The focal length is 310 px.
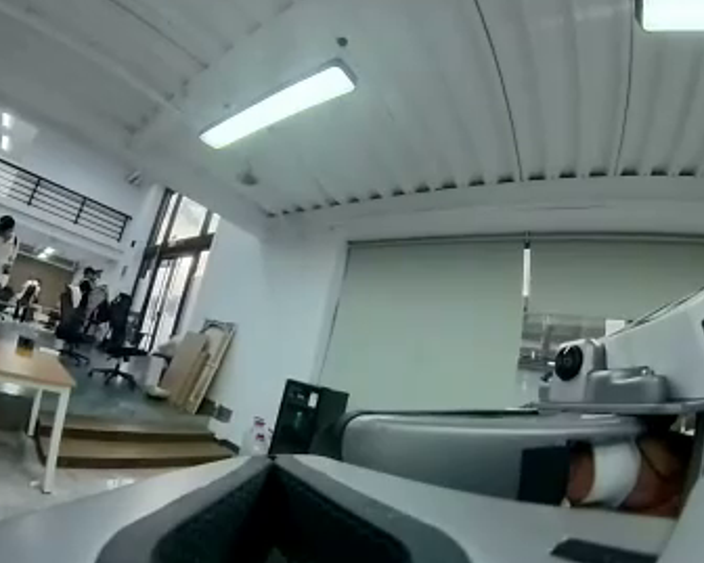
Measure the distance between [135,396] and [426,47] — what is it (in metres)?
4.30

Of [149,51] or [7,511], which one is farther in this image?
[149,51]

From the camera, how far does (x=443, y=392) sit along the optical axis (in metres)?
2.60

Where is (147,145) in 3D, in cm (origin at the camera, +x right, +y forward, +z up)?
(-177.2, 234.5, 129.2)

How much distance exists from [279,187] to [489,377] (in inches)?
103.65

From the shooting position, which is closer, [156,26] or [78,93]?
[156,26]

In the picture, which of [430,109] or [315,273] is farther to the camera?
[315,273]

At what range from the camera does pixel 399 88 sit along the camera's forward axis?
1848mm

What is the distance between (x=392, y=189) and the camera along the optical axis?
9.732 ft

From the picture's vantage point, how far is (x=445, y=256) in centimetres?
298.3

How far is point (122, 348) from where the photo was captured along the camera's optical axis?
325.6 cm

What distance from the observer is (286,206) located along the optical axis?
3574 millimetres

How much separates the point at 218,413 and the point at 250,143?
3.00 m

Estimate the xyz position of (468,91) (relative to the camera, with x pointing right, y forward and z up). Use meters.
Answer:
(0.737, 1.784, 1.125)

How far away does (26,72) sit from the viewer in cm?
139.3

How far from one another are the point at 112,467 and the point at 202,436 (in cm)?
113.4

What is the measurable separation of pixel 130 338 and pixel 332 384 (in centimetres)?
293.8

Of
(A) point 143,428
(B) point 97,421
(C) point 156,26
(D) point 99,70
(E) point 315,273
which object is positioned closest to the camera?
(C) point 156,26

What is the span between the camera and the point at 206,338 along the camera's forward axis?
372.7 cm

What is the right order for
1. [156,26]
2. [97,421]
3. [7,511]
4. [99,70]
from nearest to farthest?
[7,511], [156,26], [99,70], [97,421]

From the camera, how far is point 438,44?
151.1 cm

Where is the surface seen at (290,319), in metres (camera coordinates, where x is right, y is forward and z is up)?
(-0.653, 3.331, -0.406)

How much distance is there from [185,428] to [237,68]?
3227 millimetres
